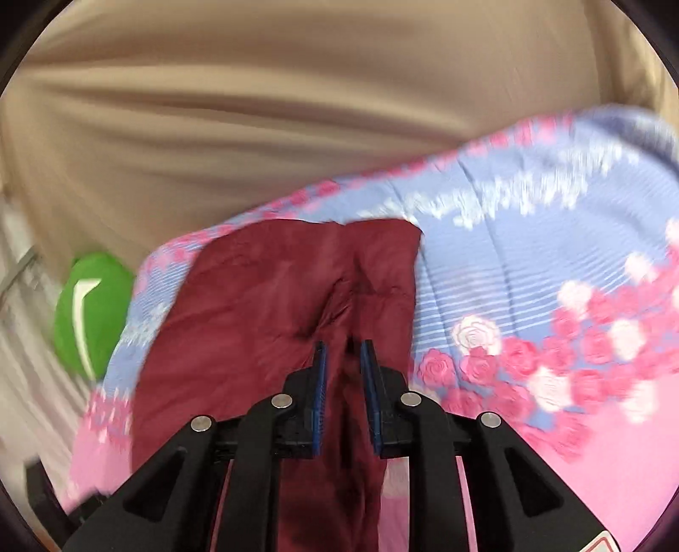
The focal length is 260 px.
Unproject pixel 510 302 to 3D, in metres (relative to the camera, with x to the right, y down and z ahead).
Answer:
(0.137, 0.013, 0.183)

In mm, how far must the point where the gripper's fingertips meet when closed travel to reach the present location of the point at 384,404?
51

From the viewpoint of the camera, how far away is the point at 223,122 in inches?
10.90

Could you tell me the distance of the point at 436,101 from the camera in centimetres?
26.4

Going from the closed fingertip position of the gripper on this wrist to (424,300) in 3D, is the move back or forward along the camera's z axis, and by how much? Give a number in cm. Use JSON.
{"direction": "forward", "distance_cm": 9.0}

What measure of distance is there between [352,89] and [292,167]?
0.482 ft

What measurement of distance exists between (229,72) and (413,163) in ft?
0.926

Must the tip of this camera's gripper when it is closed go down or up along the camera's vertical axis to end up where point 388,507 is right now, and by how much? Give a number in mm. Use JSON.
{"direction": "down", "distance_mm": 108}

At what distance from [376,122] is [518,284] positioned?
261 millimetres

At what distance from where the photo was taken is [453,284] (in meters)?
0.214

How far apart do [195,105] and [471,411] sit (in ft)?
1.442

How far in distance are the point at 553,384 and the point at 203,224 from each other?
1.788ft

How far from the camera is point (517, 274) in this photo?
19.2cm

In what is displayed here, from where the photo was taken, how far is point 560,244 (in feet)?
0.604

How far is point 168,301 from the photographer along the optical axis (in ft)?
1.345

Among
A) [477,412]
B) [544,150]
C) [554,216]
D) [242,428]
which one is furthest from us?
[544,150]

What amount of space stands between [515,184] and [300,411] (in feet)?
1.040

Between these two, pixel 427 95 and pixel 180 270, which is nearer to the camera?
pixel 427 95

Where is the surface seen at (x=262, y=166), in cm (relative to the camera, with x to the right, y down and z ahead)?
(-11.8, -17.8, 34.9)

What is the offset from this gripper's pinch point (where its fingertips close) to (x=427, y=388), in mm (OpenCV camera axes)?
(62, 39, 48)

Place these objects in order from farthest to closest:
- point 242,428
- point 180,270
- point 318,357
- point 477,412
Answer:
point 180,270 > point 477,412 > point 318,357 > point 242,428

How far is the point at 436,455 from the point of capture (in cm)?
5.4

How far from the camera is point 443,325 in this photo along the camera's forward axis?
200 mm

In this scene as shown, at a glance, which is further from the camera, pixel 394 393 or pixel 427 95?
pixel 427 95

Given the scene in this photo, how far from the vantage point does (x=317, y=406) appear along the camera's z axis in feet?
0.259

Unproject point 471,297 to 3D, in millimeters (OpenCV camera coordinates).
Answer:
(108, 9, 202)

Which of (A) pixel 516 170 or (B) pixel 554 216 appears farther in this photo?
(A) pixel 516 170
